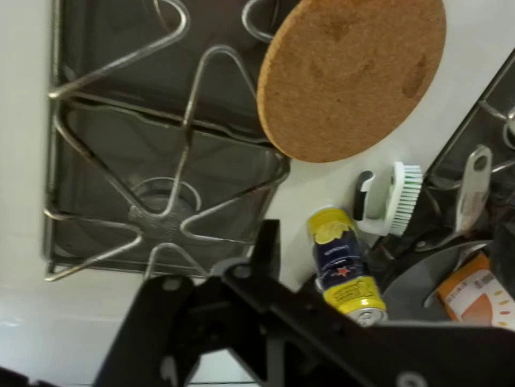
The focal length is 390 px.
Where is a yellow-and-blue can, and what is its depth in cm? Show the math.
Position in the image: (345, 264)
Edges: (316, 278), (363, 261)
Apparent size = √((363 − 316)² + (278 − 261)²) = 50 px
Real size ≈ 5.3 cm
Distance = focal length × real size ÷ apparent size = 390 × 5.3 ÷ 50 = 41.3 cm
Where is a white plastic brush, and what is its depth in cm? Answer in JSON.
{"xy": [402, 202], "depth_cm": 43.6}
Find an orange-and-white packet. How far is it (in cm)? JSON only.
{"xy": [485, 295], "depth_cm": 49.6}
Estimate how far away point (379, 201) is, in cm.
46.7
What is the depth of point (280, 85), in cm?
30.0
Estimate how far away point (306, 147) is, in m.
0.36
